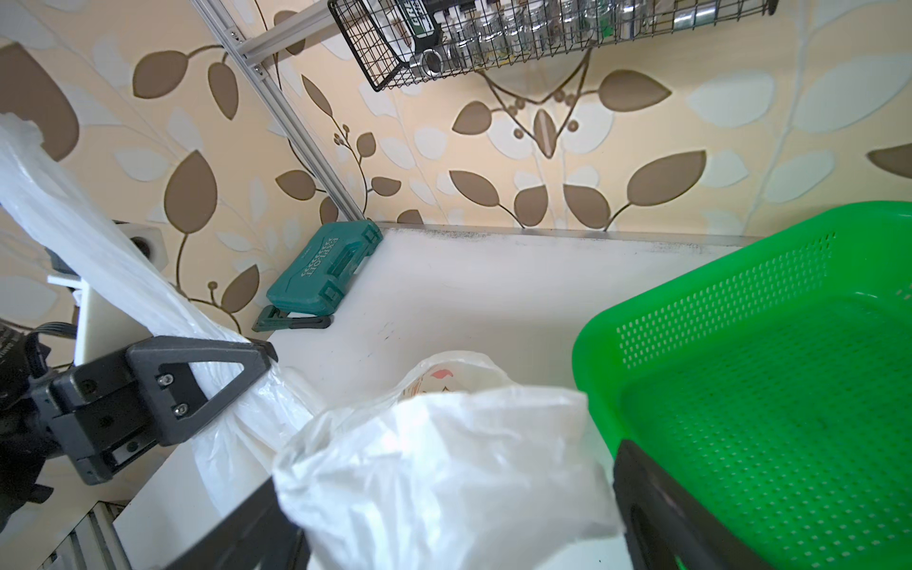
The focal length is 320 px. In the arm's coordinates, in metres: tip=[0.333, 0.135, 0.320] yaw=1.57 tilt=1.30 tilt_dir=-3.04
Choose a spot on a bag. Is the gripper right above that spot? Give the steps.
Bag: at (394, 511)
Going straight down, the gripper lands at: (465, 461)
Offset right in the image ~ -0.008 m
Offset up in the image ~ -0.017 m
Image right, in the arm's axes = (cos(yaw), sin(yaw)) = (cos(1.57), sin(1.57)) = (0.001, 1.000)
Image up, in the arm's axes = (-sin(yaw), cos(yaw)) = (-1.000, 0.001)
Move = offset right * image right + offset up * image up = -0.008 * (0.001, 1.000) + (-0.017) * (-1.000, 0.001) = (0.017, -0.008) m
Goal = tip + move = (0.333, 0.135) + (0.017, -0.008) = (0.350, 0.127) m
Distance to move = sqrt(0.017**2 + (-0.008)**2) = 0.019 m
Lined up (within 0.02 m)? 0.019 < 0.02, so yes
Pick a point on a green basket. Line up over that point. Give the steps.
Green basket: at (748, 369)
Going straight down, the gripper lands at: (465, 461)
Offset right in the image ~ 0.218 m
Offset up in the image ~ 0.156 m
Image right, in the arm's axes = (cos(yaw), sin(yaw)) = (cos(1.57), sin(1.57)) = (0.001, 1.000)
Image up, in the arm's axes = (-sin(yaw), cos(yaw)) = (-1.000, 0.001)
Move = offset right * image right + offset up * image up = 0.218 * (0.001, 1.000) + 0.156 * (-1.000, 0.001) = (-0.156, 0.218) m
Goal = tip + move = (0.333, 0.135) + (-0.156, 0.218) = (0.177, 0.353) m
Distance to move = sqrt((-0.156)**2 + 0.218**2) = 0.268 m
Lined up to begin with (within 0.02 m)? 0.268 >= 0.02, so no
